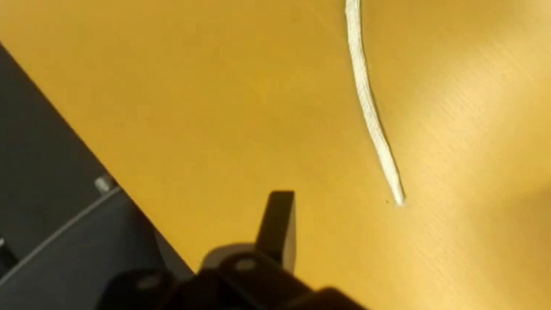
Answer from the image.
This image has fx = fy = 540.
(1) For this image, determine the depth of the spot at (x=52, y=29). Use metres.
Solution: ~0.671 metres
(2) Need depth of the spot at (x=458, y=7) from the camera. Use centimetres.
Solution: ~49.0 centimetres
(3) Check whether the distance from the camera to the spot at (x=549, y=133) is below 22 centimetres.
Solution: No
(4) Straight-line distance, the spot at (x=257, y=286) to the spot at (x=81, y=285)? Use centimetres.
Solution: ~65.6 centimetres
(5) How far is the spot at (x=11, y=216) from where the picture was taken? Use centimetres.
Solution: ~220.7 centimetres
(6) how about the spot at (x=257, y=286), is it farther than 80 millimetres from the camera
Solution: Yes
